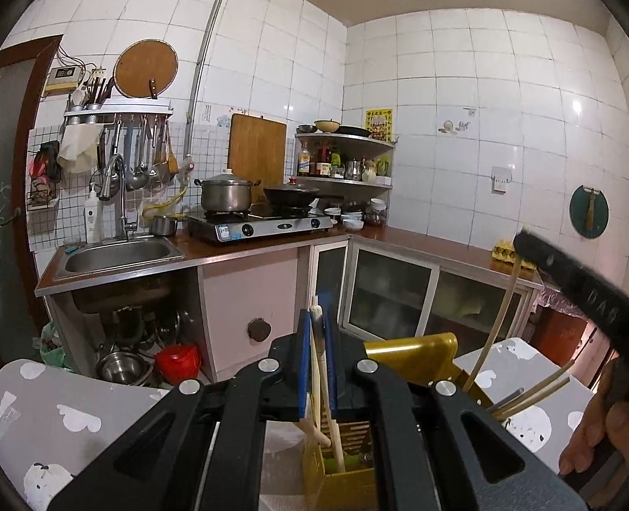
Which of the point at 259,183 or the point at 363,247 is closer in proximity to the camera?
the point at 259,183

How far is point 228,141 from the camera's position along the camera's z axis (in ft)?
4.40

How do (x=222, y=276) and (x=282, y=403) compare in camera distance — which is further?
(x=222, y=276)

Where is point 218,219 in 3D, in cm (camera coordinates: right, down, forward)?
(-41.5, -15.4, 104.2)

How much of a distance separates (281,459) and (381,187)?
189.4 centimetres

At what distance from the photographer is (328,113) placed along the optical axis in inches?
74.21

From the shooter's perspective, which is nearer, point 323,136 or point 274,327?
point 274,327

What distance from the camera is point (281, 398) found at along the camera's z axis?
6.5 centimetres

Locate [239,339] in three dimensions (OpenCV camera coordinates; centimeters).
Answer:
(-35.1, 39.4, 110.7)

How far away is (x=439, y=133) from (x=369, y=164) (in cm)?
58.3

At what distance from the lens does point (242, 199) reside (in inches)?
42.42

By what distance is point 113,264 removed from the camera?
0.67 m

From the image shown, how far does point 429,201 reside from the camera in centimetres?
164.5

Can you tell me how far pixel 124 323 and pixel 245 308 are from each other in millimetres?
658

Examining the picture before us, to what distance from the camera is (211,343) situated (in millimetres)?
968

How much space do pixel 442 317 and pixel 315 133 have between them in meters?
1.42

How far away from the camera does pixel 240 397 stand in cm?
6.0
